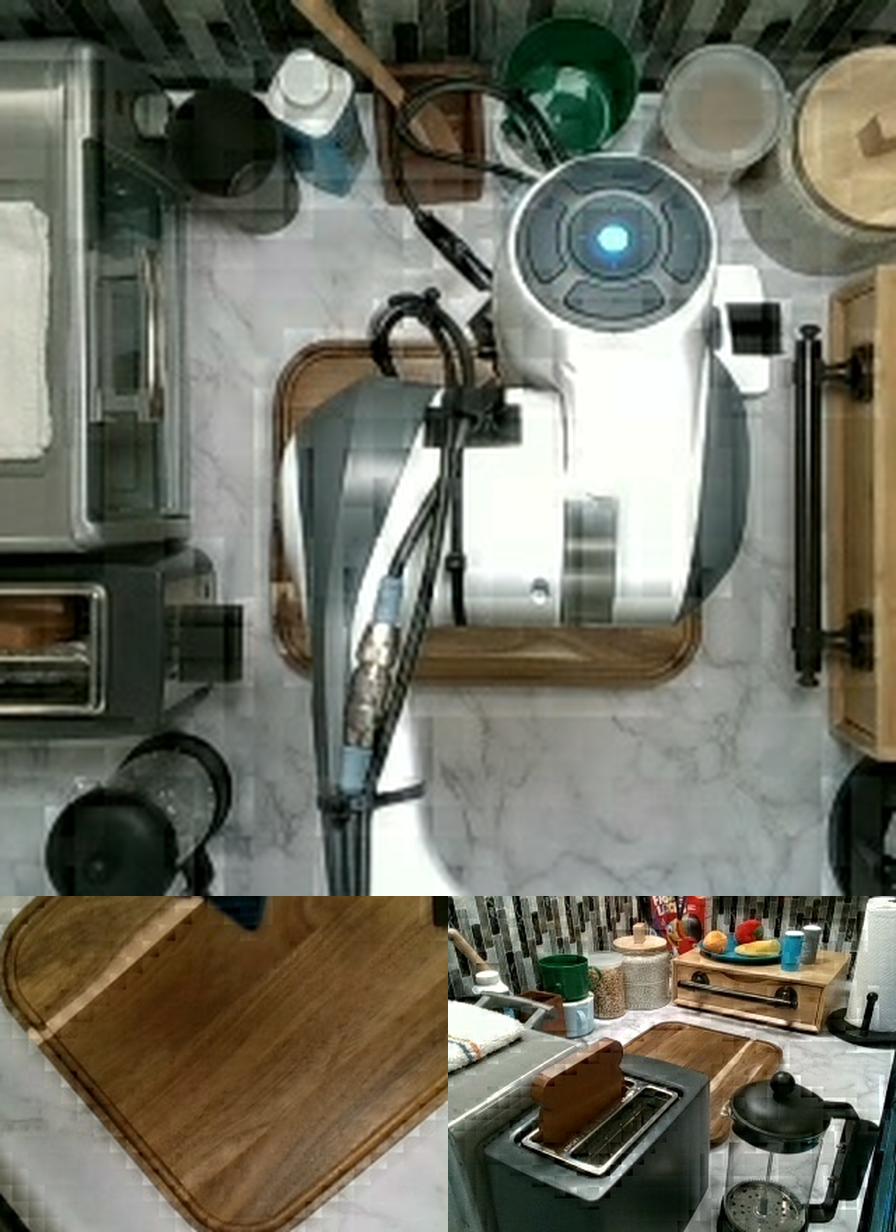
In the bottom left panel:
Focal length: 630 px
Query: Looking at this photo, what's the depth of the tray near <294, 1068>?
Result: 44.8 centimeters
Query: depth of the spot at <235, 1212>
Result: 44.0 centimeters
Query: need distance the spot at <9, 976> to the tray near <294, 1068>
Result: 22.8 centimeters
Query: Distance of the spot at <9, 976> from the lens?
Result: 48.3 centimeters
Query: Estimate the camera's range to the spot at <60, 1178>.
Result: 47.2 centimeters
